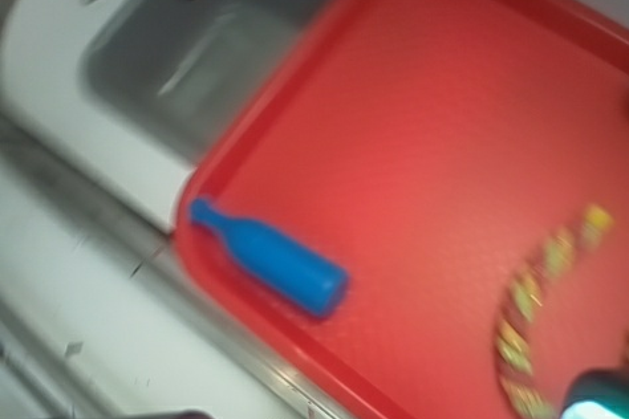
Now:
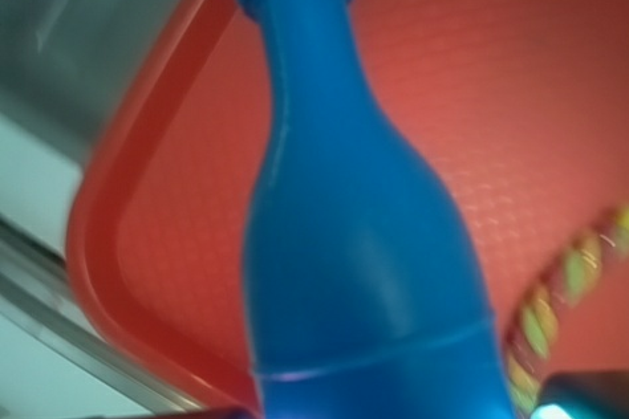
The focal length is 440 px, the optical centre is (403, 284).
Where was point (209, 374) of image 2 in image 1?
[272, 322]
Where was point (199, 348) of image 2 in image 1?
[268, 303]
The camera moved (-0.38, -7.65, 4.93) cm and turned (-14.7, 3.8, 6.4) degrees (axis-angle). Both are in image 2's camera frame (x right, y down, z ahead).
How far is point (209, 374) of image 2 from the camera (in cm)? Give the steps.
Match in image 1: (272, 322)
Lens distortion: small
Corrected for the turn = (272, 322) rotated by (14.7, -3.8, -6.4) degrees = (237, 225)
Shift in y = 225 - 374 = -149 px
Pixels from centre = 225 - 284 = -59 px
Depth = (focal length × move down - pixels from centre × move ahead) / shift = (440 × (-7.65) - (-59) × 4.93) / (-149) = (-3366 - (-290.87)) / (-149) = -3075.13 / (-149) = 20.6 cm
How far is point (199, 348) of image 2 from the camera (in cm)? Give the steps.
Match in image 1: (268, 303)
Lens distortion: small
Corrected for the turn = (268, 303) rotated by (14.7, -3.8, -6.4) degrees = (229, 205)
Shift in y = 205 - 348 = -143 px
Pixels from centre = 205 - 284 = -79 px
Depth = (focal length × move down - pixels from centre × move ahead) / shift = (440 × (-7.65) - (-79) × 4.93) / (-143) = (-3366 - (-389.47)) / (-143) = -2976.53 / (-143) = 20.8 cm
